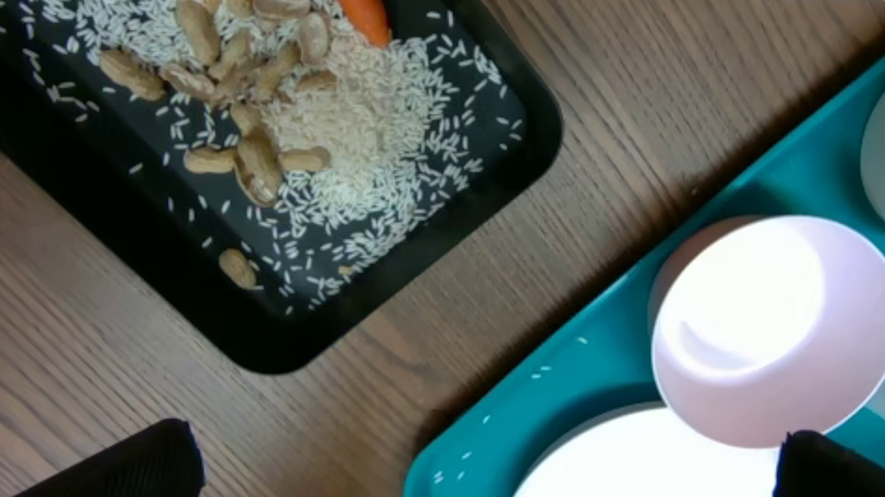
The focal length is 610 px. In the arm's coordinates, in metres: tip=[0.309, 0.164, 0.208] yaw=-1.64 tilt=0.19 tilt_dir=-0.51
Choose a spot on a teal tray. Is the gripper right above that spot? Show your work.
Teal tray: at (586, 376)
Going straight down, the gripper lands at: (452, 187)
Error right in the image ≈ 0.072 m
Error up in the image ≈ -0.107 m
Image right, in the arm's axes = (cos(yaw), sin(yaw)) = (cos(-1.64), sin(-1.64)) = (-0.069, -0.998)
Image up, in the arm's axes = (-sin(yaw), cos(yaw)) = (0.998, -0.069)
Move = error right * image right + error up * image up = 0.072 * (-0.069, -0.998) + (-0.107) * (0.998, -0.069) = (-0.112, -0.064) m
Target = tip + move = (0.309, 0.164) + (-0.112, -0.064) = (0.197, 0.100) m
Length of the move = sqrt((-0.112)^2 + (-0.064)^2) = 0.129 m
Lined up (within 0.02 m)? 0.129 >= 0.02, so no
